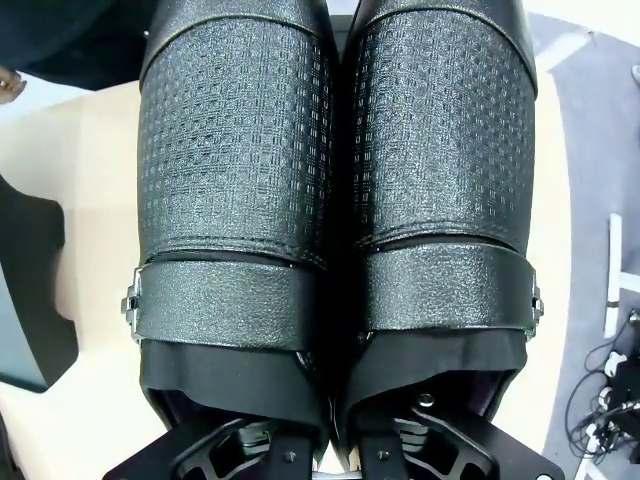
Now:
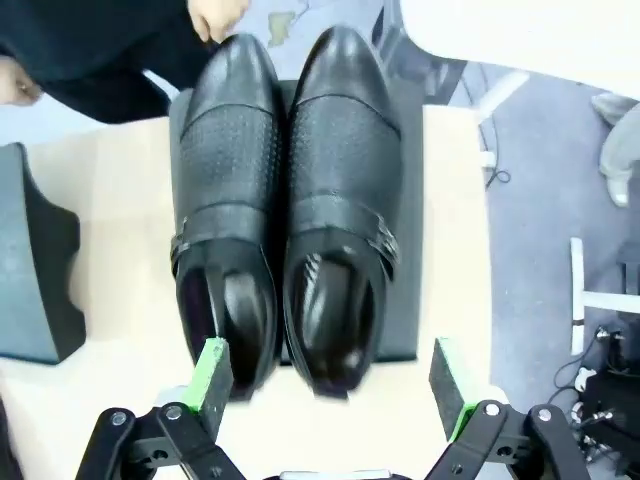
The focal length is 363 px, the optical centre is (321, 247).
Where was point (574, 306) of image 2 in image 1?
[610, 287]
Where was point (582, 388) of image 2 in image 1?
[611, 373]
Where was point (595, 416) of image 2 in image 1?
[623, 405]
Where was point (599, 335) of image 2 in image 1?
[632, 319]
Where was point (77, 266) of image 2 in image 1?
[62, 266]
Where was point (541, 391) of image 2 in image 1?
[571, 375]
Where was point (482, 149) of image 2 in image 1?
hidden
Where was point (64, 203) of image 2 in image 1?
[43, 192]
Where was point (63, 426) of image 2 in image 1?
[64, 441]
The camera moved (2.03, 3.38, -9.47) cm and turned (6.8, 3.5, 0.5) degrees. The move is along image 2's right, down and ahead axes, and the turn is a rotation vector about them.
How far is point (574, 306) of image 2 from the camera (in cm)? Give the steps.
Same point in image 1: (610, 287)
Lens distortion: too large to triangulate
Estimated depth ≈ 123.1 cm
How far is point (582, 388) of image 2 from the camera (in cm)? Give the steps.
Same point in image 1: (611, 373)
Lens distortion: too large to triangulate
Estimated depth ≈ 117.5 cm
